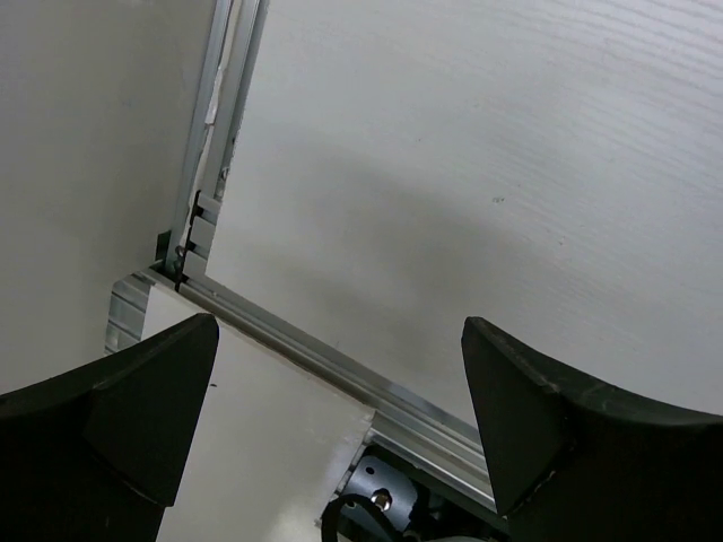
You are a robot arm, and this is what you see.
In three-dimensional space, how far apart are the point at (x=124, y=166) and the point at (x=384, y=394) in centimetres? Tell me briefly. I'd say 22.5 centimeters.
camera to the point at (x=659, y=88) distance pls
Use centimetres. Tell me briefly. It's 18.9 centimeters away.
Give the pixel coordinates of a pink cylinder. There isn't a pink cylinder in this view.
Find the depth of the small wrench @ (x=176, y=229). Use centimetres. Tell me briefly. I can't see the small wrench here.
